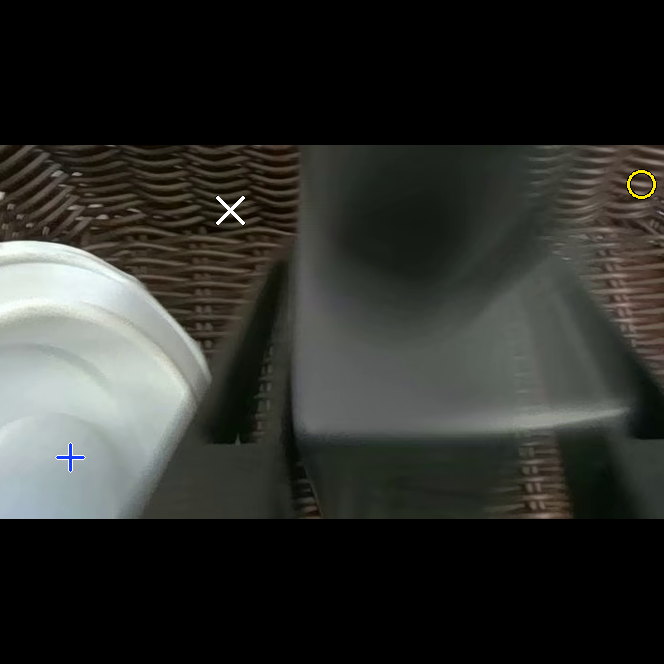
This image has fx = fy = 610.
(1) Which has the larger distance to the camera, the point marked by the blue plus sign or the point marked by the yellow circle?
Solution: the point marked by the yellow circle
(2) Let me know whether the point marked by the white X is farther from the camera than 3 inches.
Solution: yes
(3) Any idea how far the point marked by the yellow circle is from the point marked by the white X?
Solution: 5.8 inches
